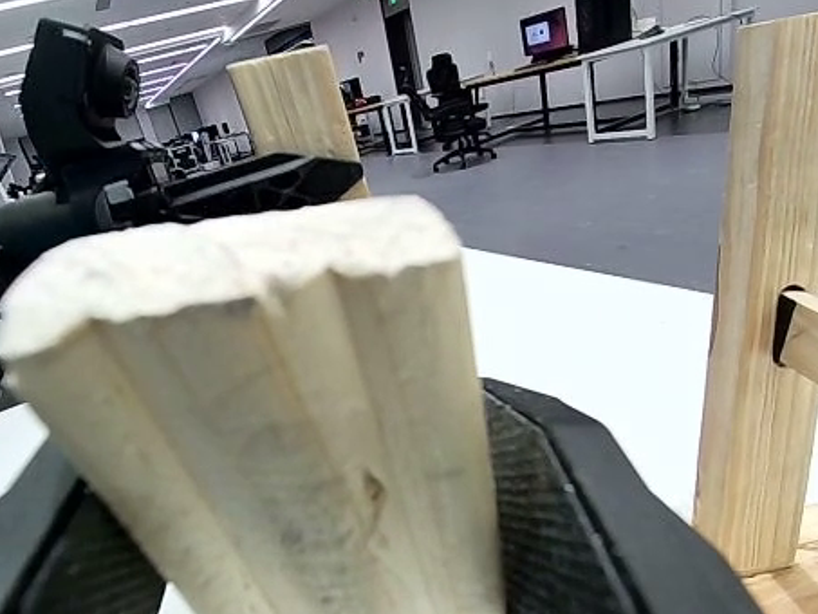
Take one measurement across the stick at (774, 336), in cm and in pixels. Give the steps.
Real size: about 21.5 cm
Endpoints: (752, 572), (805, 16)
Size in pixels = sqrt((805 - 752)^2 + (572 - 16)^2) = 559 px
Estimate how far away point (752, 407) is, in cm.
21.1
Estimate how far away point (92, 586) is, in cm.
6.1
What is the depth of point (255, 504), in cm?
6.4
